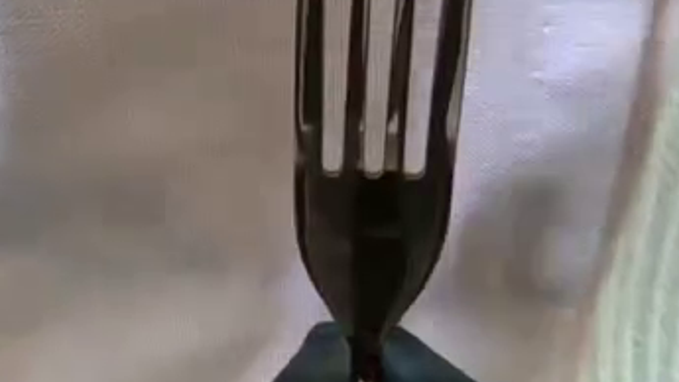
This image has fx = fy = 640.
Prompt: What distance separates the napkin at (115, 156) from the camera?
Options: 0.166 metres | 0.113 metres | 0.077 metres | 0.052 metres
Response: 0.113 metres

Prompt: What distance separates the copper fork at (374, 239) from the camera?
Options: 0.095 metres | 0.032 metres | 0.066 metres | 0.046 metres
Response: 0.095 metres

Prompt: What distance separates the spot at (185, 280) from the camera?
Options: 0.340 metres | 0.561 metres | 0.126 metres | 0.207 metres
Response: 0.126 metres

Prompt: What distance separates the spot at (319, 361) from the camera?
Options: 0.086 metres | 0.126 metres
Response: 0.086 metres

Prompt: What distance separates the spot at (335, 93) from the camera?
Options: 0.101 metres | 0.200 metres
Response: 0.101 metres

